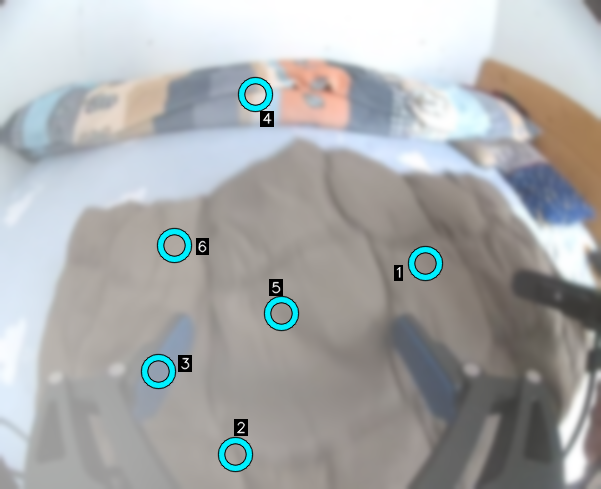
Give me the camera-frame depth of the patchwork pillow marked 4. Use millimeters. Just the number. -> 509
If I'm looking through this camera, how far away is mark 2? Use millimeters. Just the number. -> 82
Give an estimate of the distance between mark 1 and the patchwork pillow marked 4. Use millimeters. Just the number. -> 549
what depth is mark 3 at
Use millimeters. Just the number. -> 72
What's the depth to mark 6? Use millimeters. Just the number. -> 158
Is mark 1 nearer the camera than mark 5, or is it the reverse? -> mark 5
